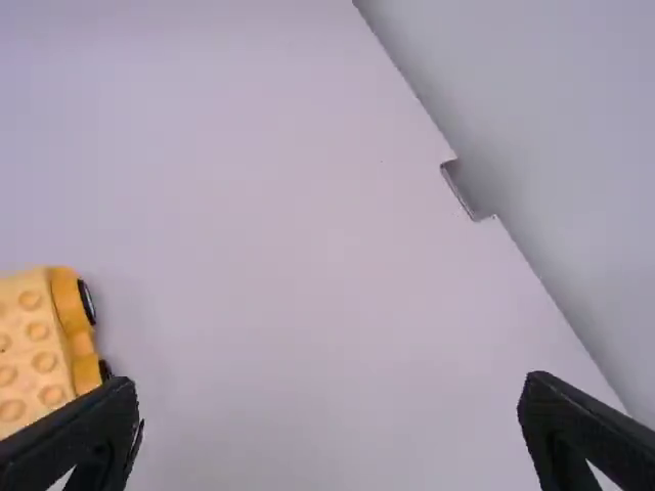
the yellow car left/right from fingers:
Left 13.3 centimetres.
gripper approach offset of the yellow car:
7.6 centimetres.
